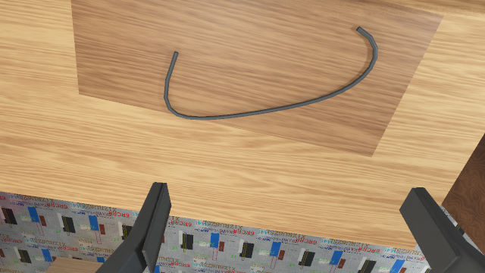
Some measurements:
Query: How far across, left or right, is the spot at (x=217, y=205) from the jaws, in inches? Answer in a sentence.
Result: The side-to-side move that centers the gripper on the spot at (x=217, y=205) is 3 in to the left.
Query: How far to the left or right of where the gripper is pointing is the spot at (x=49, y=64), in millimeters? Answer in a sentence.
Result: The lateral move that lines the hand up with the spot at (x=49, y=64) is 311 mm to the left.
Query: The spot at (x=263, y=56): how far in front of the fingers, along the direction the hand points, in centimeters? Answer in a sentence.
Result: The forward distance from the fingertips along the gripper's pointing direction to the spot at (x=263, y=56) is 29 cm.
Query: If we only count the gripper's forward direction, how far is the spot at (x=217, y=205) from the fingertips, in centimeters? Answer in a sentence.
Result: Measured along the approach axis, the fingertips are short of the spot at (x=217, y=205) by 25 cm.
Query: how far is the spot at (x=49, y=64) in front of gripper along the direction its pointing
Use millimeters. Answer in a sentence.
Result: The remaining forward travel before the fingers are even with the spot at (x=49, y=64) is 311 mm.
